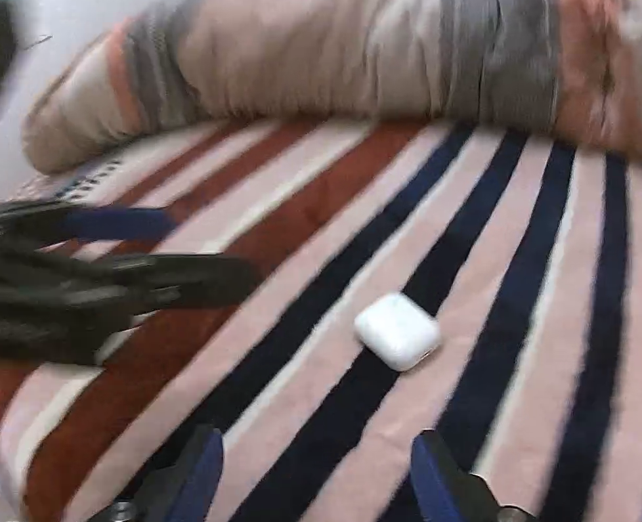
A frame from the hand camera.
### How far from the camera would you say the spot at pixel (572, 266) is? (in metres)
It's roughly 0.291 m from the lens.

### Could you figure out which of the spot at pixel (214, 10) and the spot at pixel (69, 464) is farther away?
The spot at pixel (214, 10) is more distant.

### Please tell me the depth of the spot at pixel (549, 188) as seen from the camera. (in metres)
I'd say 0.387 m.

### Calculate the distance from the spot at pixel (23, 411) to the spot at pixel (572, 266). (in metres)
Approximately 0.492 m.

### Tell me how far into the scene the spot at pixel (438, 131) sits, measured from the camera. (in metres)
The depth is 0.528 m.

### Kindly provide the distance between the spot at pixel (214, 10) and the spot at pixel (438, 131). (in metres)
It's about 0.408 m.

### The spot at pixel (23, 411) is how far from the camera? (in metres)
Looks like 0.273 m.

